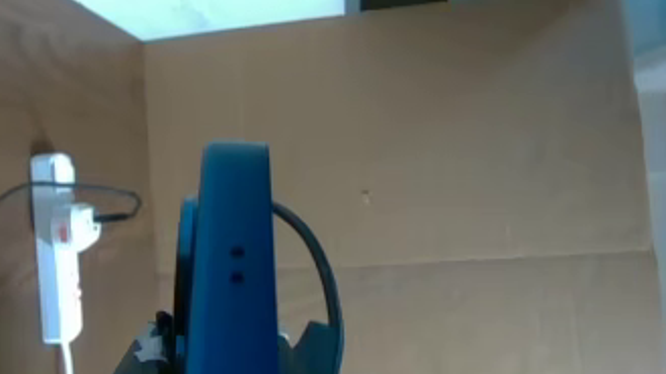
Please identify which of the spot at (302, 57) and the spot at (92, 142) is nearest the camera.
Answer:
spot at (92, 142)
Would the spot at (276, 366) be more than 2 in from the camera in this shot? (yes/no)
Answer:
Yes.
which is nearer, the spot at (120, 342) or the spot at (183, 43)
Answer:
spot at (120, 342)
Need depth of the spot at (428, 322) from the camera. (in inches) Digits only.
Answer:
42.1
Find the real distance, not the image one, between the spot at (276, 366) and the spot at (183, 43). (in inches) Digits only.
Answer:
42.2
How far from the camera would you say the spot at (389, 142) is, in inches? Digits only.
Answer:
41.9
